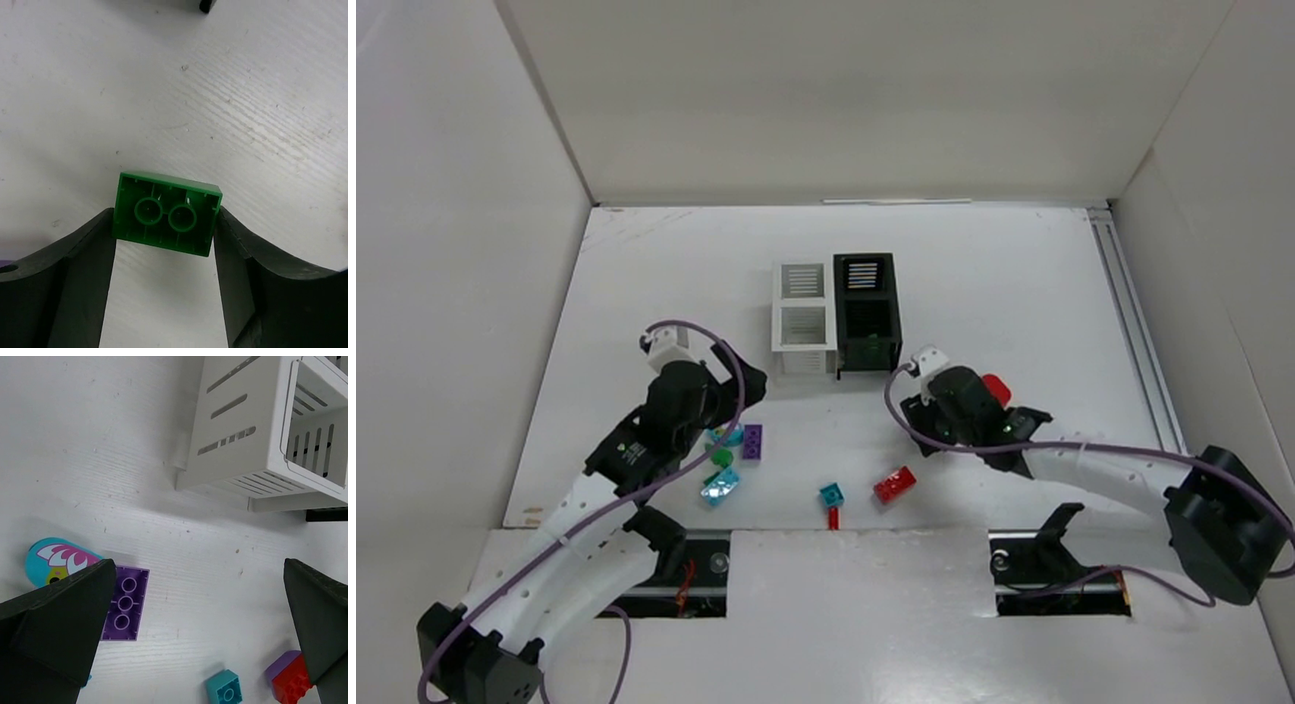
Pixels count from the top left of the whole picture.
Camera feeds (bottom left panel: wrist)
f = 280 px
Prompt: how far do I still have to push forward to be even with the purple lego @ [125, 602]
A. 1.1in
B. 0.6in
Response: A

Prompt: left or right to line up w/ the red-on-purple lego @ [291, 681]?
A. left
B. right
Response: B

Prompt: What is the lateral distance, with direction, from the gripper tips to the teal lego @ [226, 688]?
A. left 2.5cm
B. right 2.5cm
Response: B

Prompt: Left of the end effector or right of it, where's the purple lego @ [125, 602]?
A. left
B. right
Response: A

